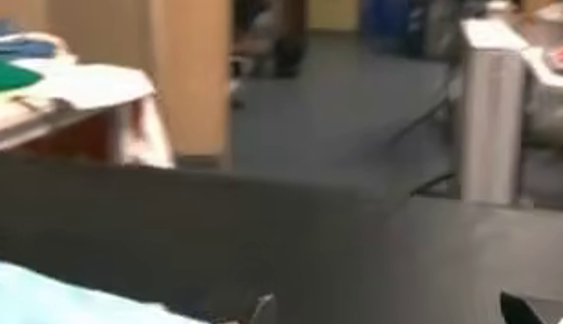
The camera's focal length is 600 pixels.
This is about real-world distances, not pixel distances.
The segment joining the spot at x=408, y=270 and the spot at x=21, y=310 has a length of 31 centimeters.
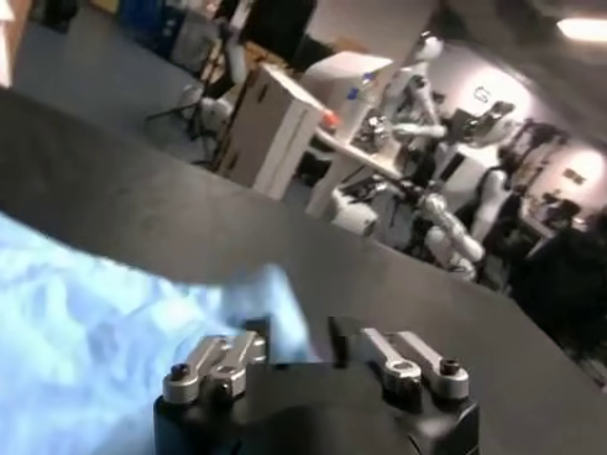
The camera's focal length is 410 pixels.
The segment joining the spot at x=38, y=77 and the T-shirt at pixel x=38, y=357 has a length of 325 centimeters.
